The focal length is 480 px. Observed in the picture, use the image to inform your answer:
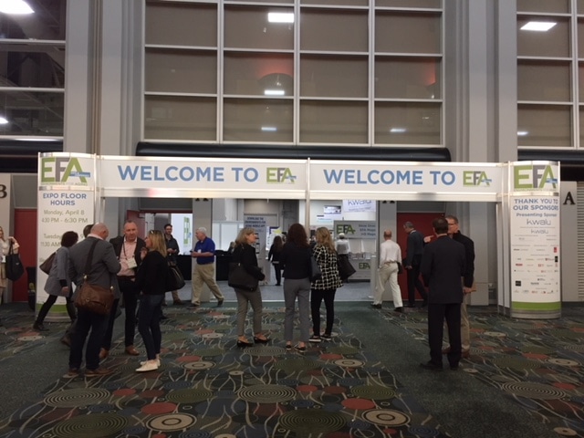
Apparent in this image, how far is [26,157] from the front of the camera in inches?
372

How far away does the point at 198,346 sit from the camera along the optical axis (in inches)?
234

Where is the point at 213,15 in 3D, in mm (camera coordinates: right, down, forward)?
(-1665, -4334, 10266)

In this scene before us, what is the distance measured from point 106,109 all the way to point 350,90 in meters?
5.01

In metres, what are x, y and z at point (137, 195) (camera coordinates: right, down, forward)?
(-2.43, -0.37, 7.56)

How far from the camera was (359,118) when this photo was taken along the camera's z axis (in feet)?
34.2

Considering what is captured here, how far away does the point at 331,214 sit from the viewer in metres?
19.0

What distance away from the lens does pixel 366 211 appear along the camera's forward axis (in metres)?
15.0

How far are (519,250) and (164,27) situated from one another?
8.20 m

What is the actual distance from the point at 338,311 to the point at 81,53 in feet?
22.2

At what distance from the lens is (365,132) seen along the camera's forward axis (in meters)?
10.4

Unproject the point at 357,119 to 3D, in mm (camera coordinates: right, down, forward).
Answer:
(1414, -2145, 10422)

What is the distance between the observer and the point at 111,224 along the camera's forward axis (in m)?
8.98

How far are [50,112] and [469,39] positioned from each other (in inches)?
343

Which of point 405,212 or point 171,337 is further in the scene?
point 405,212

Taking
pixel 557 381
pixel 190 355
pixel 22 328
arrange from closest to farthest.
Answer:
pixel 557 381 → pixel 190 355 → pixel 22 328

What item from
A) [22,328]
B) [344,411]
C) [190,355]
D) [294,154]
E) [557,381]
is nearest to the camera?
[344,411]

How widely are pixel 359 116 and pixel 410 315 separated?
448 centimetres

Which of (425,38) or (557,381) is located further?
(425,38)

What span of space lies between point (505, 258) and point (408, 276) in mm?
1712

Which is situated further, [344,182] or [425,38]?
[425,38]

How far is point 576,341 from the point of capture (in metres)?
6.33

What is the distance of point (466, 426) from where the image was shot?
348 centimetres
